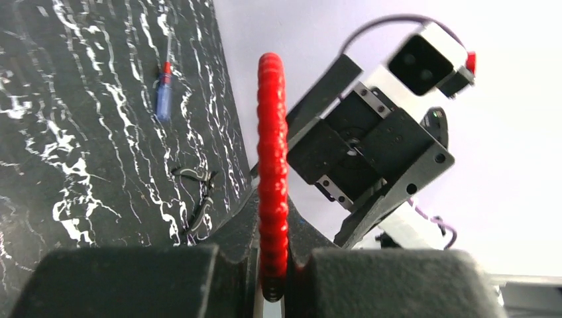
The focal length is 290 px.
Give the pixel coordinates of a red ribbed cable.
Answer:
[273,172]

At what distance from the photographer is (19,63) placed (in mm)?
282

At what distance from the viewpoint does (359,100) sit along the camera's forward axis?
0.238 meters

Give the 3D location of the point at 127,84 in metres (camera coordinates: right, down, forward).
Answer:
(-0.216, -0.113, 0.415)

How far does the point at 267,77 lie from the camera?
8.0 centimetres

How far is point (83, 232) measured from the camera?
33.2cm

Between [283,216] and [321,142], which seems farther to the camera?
[321,142]

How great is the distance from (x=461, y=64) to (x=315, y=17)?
56.7 centimetres

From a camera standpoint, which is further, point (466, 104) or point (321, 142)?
point (466, 104)

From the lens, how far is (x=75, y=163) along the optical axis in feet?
1.082

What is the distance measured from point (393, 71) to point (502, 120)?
1.976 feet

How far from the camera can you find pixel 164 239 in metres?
0.467

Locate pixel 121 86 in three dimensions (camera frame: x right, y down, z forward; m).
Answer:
(-0.219, -0.107, 0.404)

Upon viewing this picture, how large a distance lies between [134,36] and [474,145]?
76.6 cm

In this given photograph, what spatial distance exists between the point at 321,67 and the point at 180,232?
51.9 cm

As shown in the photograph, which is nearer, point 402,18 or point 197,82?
point 197,82

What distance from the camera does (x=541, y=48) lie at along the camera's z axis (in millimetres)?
599

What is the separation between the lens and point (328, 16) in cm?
69.0
